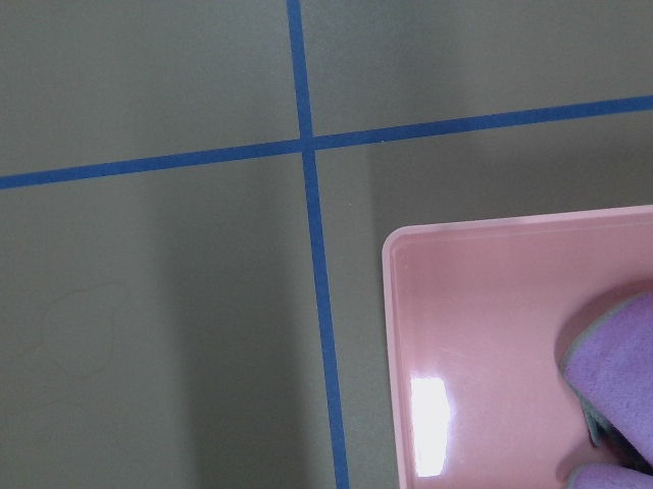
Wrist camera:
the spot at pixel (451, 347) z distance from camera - 35 cm.
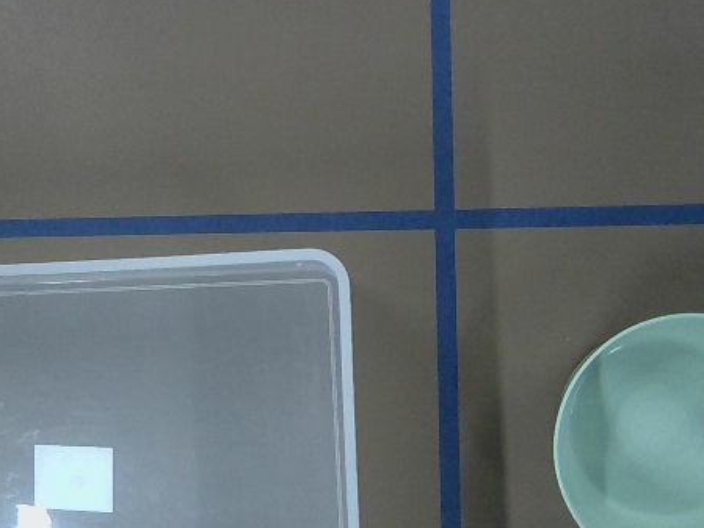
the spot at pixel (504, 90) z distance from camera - 37 cm.
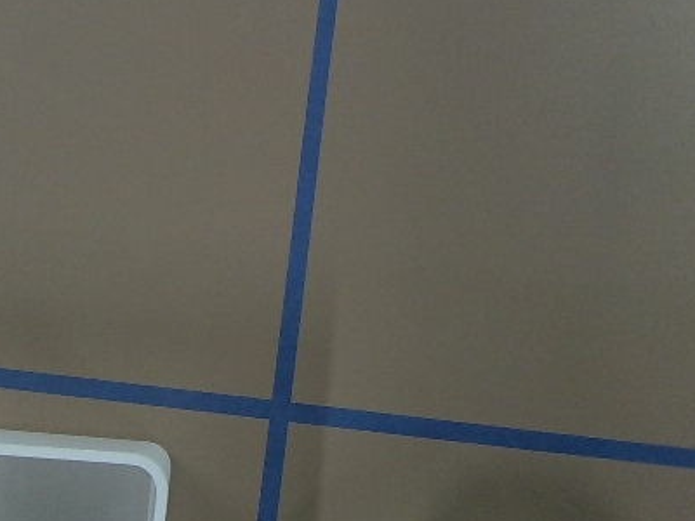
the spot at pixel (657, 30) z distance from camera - 46 cm.
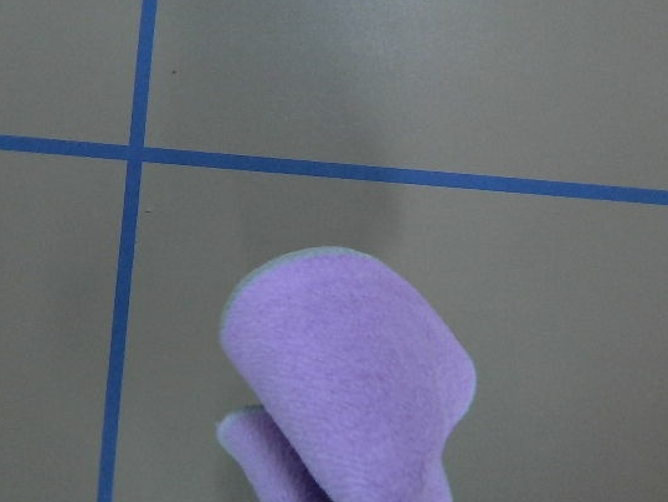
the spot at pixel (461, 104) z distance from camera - 39 cm.
